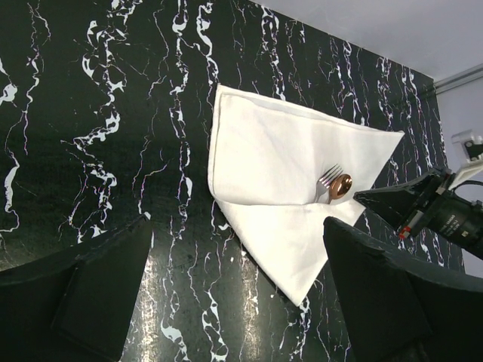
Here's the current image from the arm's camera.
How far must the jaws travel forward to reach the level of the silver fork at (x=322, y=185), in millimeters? For the fingertips to be even with the silver fork at (x=322, y=185), the arm must advance 265 millimeters.
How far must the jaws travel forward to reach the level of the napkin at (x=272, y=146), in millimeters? For the fingertips to be even with the napkin at (x=272, y=146), the arm must advance 284 millimeters.
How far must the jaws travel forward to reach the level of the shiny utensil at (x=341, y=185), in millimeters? For the fingertips to be even with the shiny utensil at (x=341, y=185), the arm must advance 266 millimeters.
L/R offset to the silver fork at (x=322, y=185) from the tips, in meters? The left/right gap between the gripper fingers and the silver fork at (x=322, y=185) measures 0.146 meters to the right.
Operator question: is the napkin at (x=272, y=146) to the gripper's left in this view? no
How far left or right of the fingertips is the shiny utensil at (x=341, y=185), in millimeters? I need to move sideways to line up with the shiny utensil at (x=341, y=185), and the move is 181 millimeters to the right.
